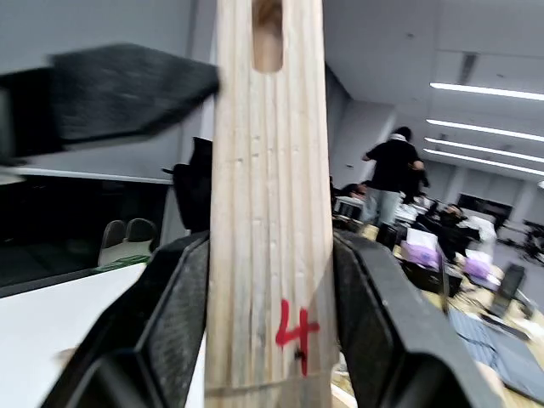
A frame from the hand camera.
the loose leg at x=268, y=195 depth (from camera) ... 8.5cm
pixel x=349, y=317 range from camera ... 7.2cm
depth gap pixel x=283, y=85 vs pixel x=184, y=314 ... 2.5cm
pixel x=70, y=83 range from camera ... 7.8cm
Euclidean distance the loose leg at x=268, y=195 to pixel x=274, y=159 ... 1.2cm
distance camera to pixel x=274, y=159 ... 8.6cm
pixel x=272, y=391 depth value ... 7.7cm
